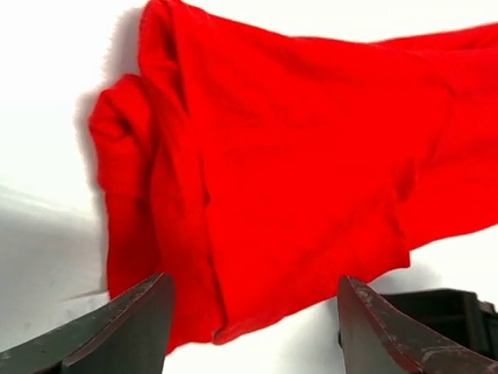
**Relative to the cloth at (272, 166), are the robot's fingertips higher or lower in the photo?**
lower

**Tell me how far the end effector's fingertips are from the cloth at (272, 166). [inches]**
4.5

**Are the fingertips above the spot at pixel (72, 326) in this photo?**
yes

